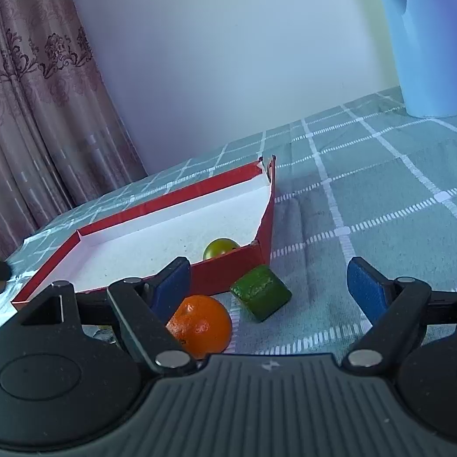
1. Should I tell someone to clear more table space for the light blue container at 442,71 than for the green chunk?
Yes.
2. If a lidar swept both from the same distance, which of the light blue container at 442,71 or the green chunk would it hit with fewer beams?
The green chunk.
